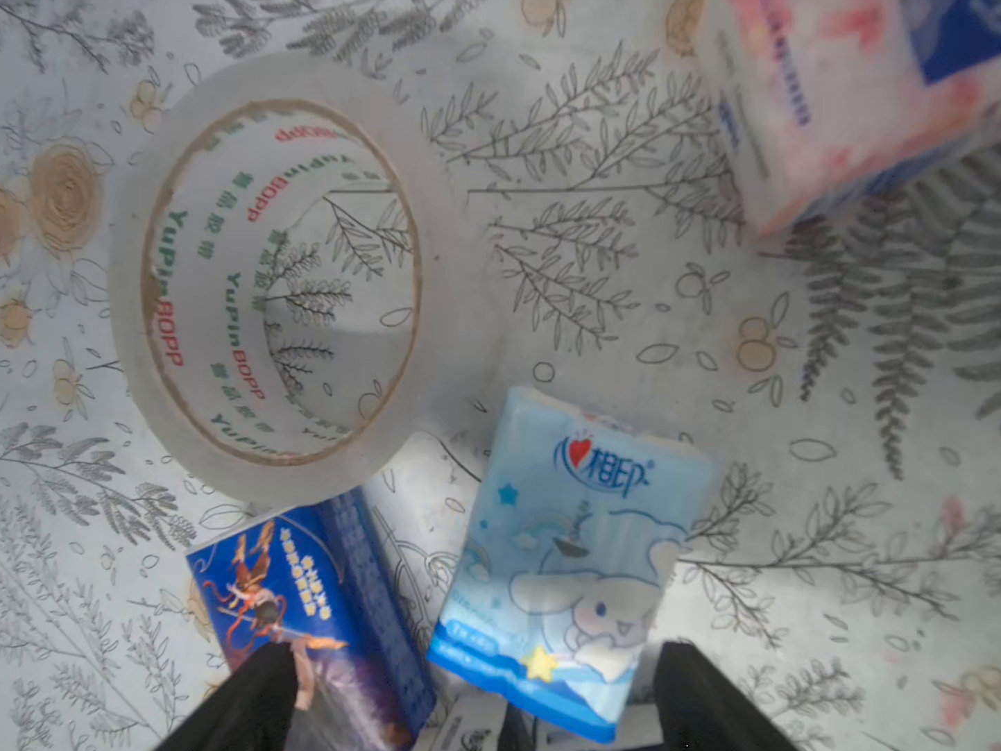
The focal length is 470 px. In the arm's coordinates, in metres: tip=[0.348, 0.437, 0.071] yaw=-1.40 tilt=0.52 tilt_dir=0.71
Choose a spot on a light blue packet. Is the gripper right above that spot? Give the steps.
Light blue packet: pixel (573, 562)
Where the gripper would land: (502, 619)
Gap right in the image ≈ 0.017 m
Gap up in the image ≈ 0.015 m
Image right, in the arm's axes = (cos(yaw), sin(yaw)) = (cos(-1.40), sin(-1.40)) = (0.170, -0.985)
Image up, in the arm's axes = (-sin(yaw), cos(yaw)) = (0.985, 0.170)
Move = gap right · image right + gap up · image up = 0.017 · (0.170, -0.985) + 0.015 · (0.985, 0.170) = (0.018, -0.014) m
Goal = tip + move = (0.348, 0.437) + (0.018, -0.014) = (0.366, 0.423) m
Distance to move = √(0.018² + (-0.014)²) = 0.023 m
Lined up (within 0.02 m)? 0.023 ≥ 0.02, so no
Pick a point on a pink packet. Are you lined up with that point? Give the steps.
Pink packet: pixel (897, 94)
Where the gripper would land: (502, 619)
Gap right in the image ≈ 0.077 m
Gap up in the image ≈ 0.105 m
Image right, in the arm's axes = (cos(yaw), sin(yaw)) = (cos(-1.40), sin(-1.40)) = (0.170, -0.985)
Image up, in the arm's axes = (-sin(yaw), cos(yaw)) = (0.985, 0.170)
Move = gap right · image right + gap up · image up = 0.077 · (0.170, -0.985) + 0.105 · (0.985, 0.170) = (0.117, -0.058) m
Goal = tip + move = (0.348, 0.437) + (0.117, -0.058) = (0.465, 0.379) m
Distance to move = √(0.117² + (-0.058)²) = 0.131 m
Lined up (within 0.02 m)? 0.131 ≥ 0.02, so no
